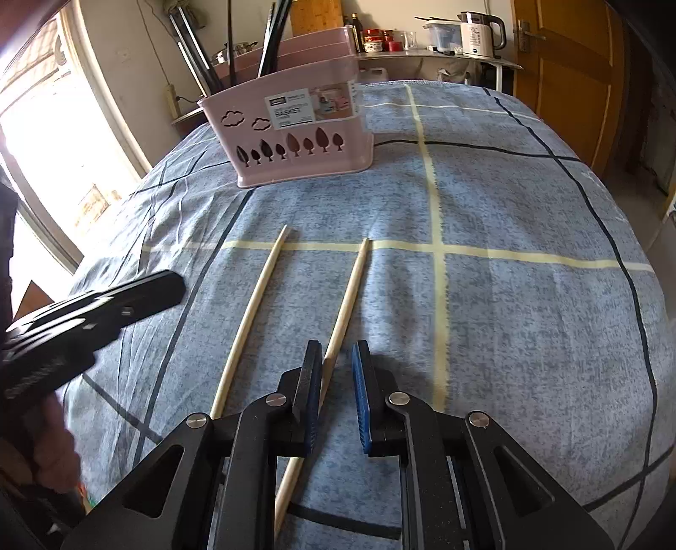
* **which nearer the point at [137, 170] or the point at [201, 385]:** point at [201, 385]
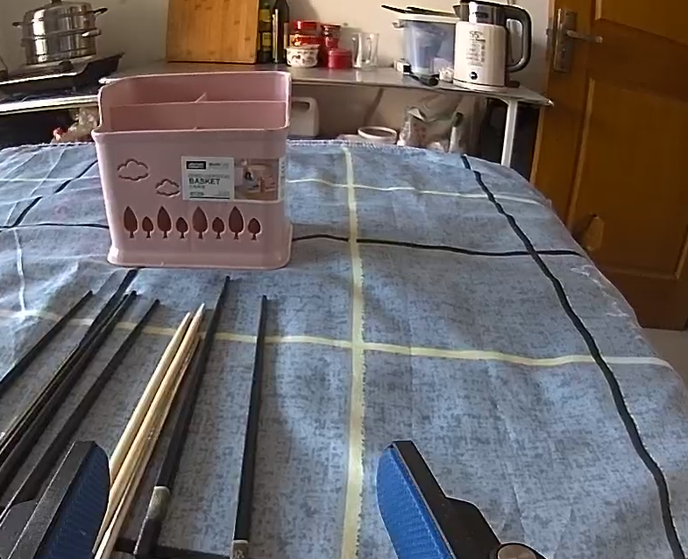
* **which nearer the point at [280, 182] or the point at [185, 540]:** point at [185, 540]
